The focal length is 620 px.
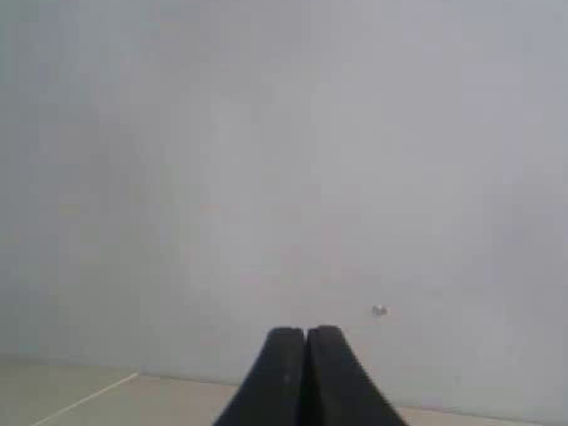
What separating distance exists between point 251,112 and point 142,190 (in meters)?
0.22

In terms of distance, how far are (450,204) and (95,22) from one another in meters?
0.53

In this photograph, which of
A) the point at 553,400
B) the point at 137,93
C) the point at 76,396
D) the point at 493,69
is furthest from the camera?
the point at 76,396

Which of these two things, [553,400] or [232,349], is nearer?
[553,400]

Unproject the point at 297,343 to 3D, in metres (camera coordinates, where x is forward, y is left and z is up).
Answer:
(0.108, -0.002, -0.023)

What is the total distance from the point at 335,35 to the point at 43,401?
70.7cm

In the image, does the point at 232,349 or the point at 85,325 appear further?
the point at 85,325

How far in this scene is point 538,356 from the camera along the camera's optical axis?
2.167ft

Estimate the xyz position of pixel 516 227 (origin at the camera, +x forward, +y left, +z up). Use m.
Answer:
(0.639, -0.241, -0.015)

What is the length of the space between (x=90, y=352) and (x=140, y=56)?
49.8 cm

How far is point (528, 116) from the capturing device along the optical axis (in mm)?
607

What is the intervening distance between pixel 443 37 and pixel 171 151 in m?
0.39

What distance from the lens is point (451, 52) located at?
0.63m

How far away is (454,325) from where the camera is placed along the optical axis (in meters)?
0.70

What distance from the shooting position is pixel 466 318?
69.3cm

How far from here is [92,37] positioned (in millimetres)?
849

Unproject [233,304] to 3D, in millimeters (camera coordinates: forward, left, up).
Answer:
(861, 69, -126)

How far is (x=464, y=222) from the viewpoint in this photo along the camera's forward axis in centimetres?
66.6

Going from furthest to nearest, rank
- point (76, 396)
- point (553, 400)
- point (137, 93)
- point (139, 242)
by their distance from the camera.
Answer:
1. point (76, 396)
2. point (139, 242)
3. point (137, 93)
4. point (553, 400)

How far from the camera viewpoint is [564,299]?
63.3 cm

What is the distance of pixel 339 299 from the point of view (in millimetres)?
772

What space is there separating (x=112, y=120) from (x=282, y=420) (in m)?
0.83
